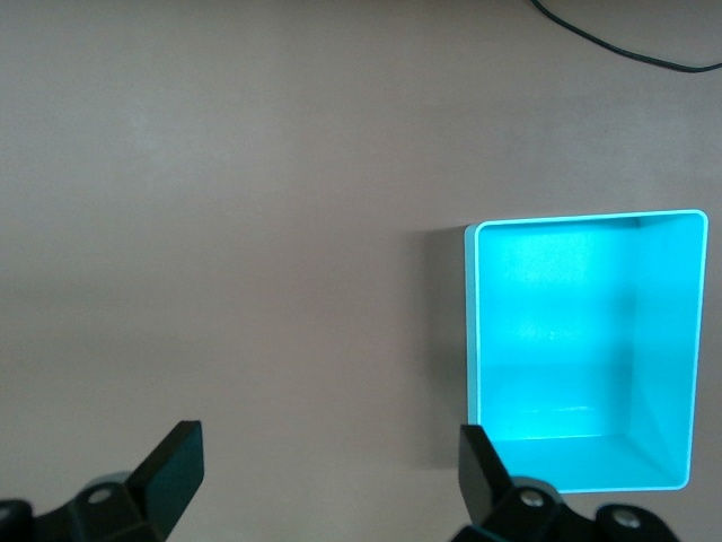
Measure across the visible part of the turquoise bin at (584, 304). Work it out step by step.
True size ≈ 32.4 cm
Edge pixels: (585, 215), (590, 492)
Size in pixels = √((590 − 585)² + (492 − 215)²) = 277 px
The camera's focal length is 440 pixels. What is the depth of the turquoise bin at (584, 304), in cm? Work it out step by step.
Distance from the camera = focal length × true size ÷ size in pixels = 440 × 32.4 ÷ 277 = 51.5 cm
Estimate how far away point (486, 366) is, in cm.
57.6
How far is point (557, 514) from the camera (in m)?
0.099
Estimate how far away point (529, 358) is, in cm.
57.4
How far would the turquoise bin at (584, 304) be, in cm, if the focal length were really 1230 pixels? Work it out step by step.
Distance from the camera = focal length × true size ÷ size in pixels = 1230 × 32.4 ÷ 277 = 143.9 cm
